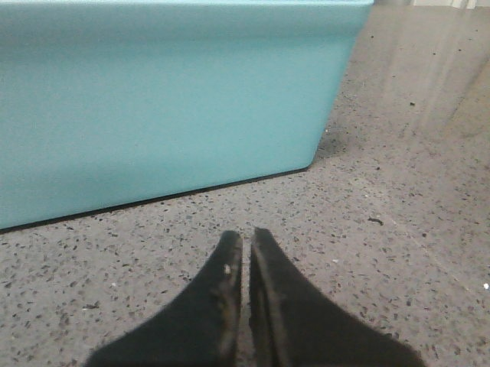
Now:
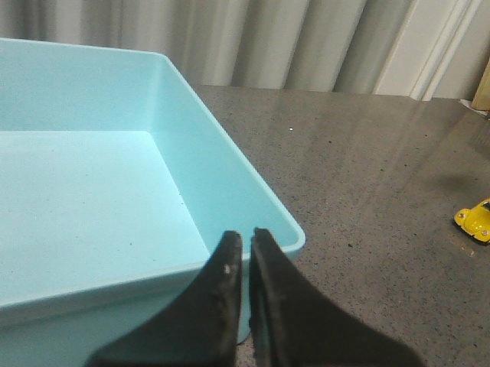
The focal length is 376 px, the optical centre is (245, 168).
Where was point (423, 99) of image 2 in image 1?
[467, 6]
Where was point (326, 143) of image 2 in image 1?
[369, 36]
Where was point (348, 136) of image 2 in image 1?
[392, 31]
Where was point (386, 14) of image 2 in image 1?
out of view
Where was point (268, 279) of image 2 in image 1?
on the gripper
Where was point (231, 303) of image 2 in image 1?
on the gripper
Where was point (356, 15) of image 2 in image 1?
out of view
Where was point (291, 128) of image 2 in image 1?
hidden
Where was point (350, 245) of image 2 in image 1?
[412, 104]
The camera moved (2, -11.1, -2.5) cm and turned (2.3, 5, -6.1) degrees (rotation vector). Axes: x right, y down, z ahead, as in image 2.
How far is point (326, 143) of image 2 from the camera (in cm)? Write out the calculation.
Same point in image 1: (369, 36)
Lens distortion: small
With the camera's turn undone = (369, 36) rotated by (-2.3, -5, 6.1) degrees = (344, 67)
Disparity in y = 67 - 143 = -76 px
Pixels from centre = 67 - 168 = -101 px
Depth = (focal length * move down - pixels from centre * move ahead) / disparity = (376 * (-11.1) - (-101) * (-2.5)) / (-76) = (-4173.6 - 252.5) / (-76) = -4426.1 / (-76) = 58.2 cm
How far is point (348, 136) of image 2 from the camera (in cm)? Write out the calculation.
Same point in image 1: (392, 31)
Lens distortion: small
With the camera's turn undone = (392, 31) rotated by (-2.3, -5, 6.1) degrees = (366, 66)
Disparity in y = 66 - 136 = -70 px
Pixels from centre = 66 - 168 = -102 px
Depth = (focal length * move down - pixels from centre * move ahead) / disparity = (376 * (-11.1) - (-102) * (-2.5)) / (-70) = (-4173.6 - 255) / (-70) = -4428.6 / (-70) = 63.3 cm
